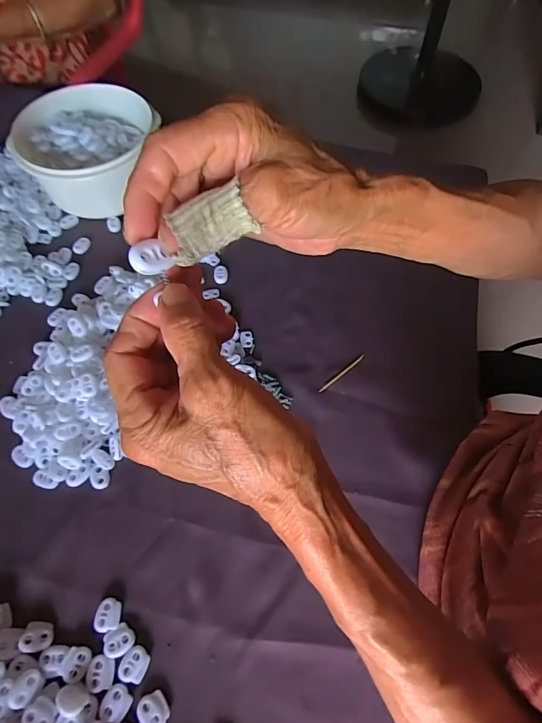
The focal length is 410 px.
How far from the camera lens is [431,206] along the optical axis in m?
0.243

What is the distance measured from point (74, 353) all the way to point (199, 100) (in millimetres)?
1418

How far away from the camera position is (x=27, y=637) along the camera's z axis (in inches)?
11.89

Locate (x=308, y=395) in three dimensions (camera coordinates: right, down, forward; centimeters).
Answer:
(3.7, 3.3, 39.6)

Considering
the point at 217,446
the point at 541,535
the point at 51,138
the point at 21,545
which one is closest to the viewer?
the point at 217,446

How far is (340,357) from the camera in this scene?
41.8 cm

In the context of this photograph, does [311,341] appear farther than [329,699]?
Yes

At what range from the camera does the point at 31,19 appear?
1.892 ft

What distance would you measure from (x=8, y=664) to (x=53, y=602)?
43mm

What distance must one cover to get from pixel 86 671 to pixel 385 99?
180.9 cm

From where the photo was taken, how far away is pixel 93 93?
500 millimetres

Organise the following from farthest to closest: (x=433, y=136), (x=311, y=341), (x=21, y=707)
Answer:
(x=433, y=136) → (x=311, y=341) → (x=21, y=707)

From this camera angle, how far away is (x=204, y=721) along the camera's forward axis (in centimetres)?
28.4

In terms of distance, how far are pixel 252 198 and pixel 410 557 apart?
0.993 ft

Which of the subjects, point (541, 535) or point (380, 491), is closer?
point (541, 535)

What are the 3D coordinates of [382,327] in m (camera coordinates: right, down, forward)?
(0.120, -0.037, 0.434)

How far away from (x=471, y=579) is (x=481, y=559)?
0.059 ft

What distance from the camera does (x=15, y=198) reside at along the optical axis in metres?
0.509

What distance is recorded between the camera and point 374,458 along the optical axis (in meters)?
0.366

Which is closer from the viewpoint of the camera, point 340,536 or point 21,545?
point 340,536

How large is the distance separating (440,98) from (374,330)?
1417mm

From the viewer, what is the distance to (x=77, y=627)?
309 mm

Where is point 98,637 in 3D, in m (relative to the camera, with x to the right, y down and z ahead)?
(-0.128, 0.205, 0.305)
